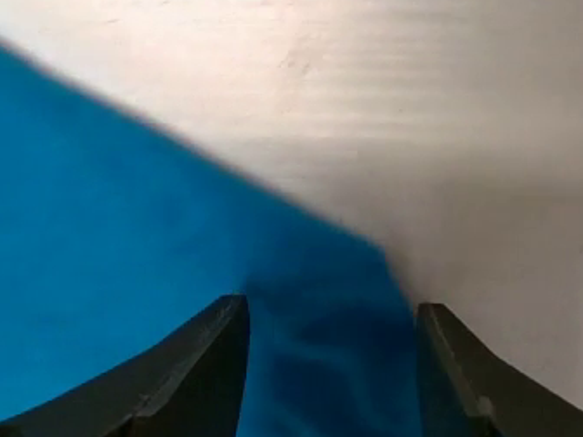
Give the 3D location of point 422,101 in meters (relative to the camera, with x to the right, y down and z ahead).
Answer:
(0.026, -0.023, 0.131)

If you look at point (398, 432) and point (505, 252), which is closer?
point (505, 252)

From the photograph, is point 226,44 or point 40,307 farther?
point 40,307

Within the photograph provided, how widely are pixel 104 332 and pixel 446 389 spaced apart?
10.7 cm

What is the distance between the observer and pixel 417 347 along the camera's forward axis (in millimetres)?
149

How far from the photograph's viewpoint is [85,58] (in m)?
0.15

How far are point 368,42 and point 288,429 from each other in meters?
0.10

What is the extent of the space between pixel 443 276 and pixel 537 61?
0.162 ft

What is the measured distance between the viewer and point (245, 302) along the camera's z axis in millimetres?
157

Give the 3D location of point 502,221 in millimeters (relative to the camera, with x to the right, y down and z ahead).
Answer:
(44, 1, 137)

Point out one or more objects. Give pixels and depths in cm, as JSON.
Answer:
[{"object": "blue t-shirt", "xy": [11, 200], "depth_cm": 16.9}]

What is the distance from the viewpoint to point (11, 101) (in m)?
0.16

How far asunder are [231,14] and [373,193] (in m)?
0.04

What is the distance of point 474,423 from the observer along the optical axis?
8.0 cm

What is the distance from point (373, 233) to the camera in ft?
0.48

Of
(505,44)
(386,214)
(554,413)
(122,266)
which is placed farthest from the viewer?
(122,266)

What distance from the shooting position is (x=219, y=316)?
0.14m

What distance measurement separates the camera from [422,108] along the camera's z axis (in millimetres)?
132
